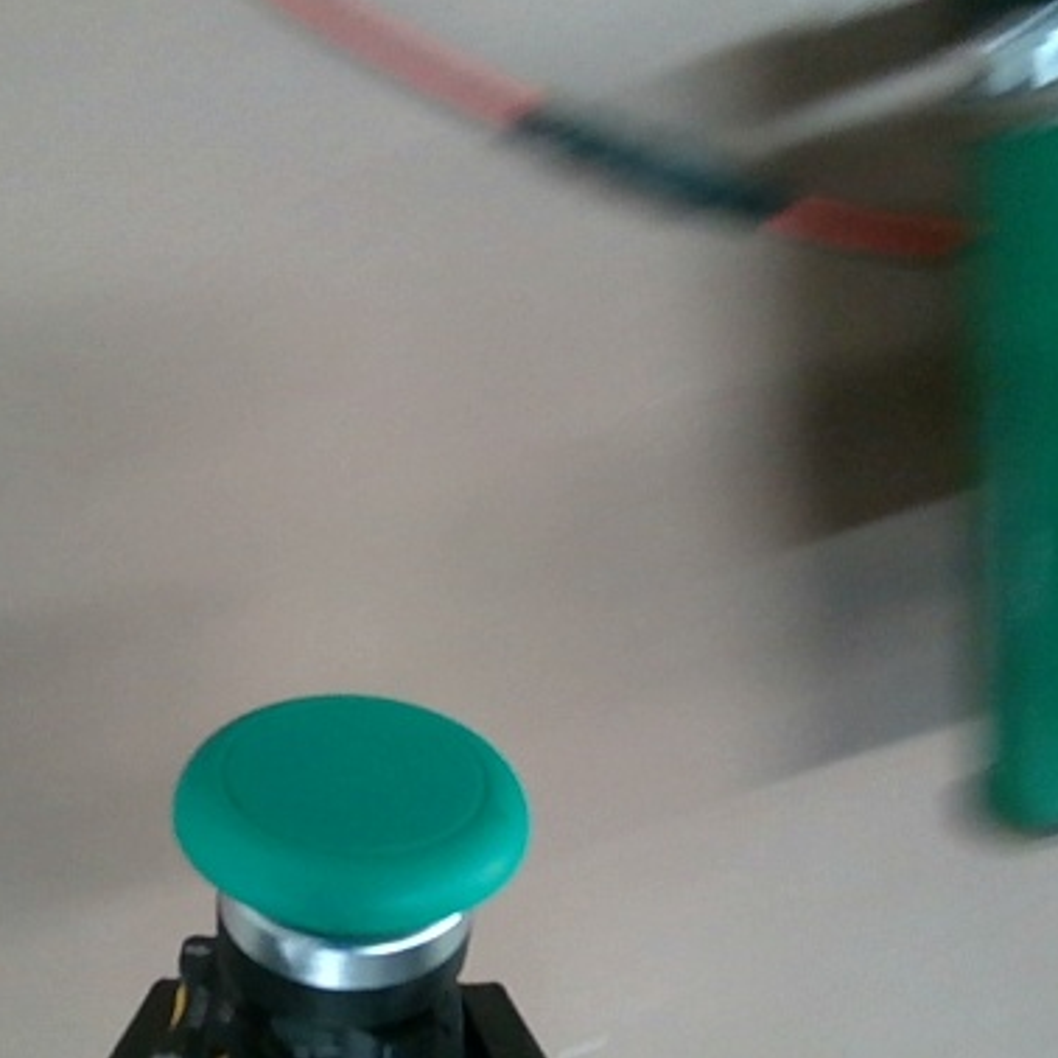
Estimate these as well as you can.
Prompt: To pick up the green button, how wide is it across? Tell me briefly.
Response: About 3.8 cm across.

